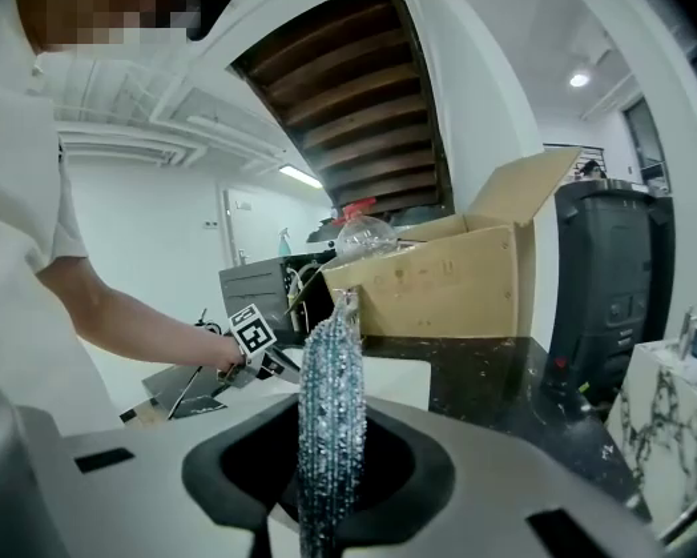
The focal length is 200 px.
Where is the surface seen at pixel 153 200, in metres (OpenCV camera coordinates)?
(-2.022, -0.898, 1.514)

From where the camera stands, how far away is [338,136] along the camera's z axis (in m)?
1.687

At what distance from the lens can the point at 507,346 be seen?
42.7 centimetres

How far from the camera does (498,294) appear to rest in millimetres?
453

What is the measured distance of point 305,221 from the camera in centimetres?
403.7

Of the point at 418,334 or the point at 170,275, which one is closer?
the point at 418,334

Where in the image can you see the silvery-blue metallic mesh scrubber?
(330, 388)

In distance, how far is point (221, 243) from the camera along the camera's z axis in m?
2.318

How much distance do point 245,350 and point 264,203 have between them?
10.644 ft

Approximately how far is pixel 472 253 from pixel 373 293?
0.282 m

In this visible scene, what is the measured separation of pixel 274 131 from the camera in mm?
2118

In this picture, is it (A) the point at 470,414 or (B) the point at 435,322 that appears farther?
(B) the point at 435,322

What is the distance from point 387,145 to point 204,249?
2314mm

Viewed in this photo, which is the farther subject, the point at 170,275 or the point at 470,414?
the point at 170,275

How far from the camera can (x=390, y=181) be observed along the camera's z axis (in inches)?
85.87

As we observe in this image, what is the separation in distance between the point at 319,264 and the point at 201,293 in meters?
1.797

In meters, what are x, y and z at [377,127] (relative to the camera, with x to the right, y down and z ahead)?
(0.280, -1.360, 1.607)

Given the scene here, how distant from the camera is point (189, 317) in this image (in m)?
1.824

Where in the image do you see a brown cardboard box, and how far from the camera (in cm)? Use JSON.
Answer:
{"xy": [456, 282], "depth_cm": 48.3}
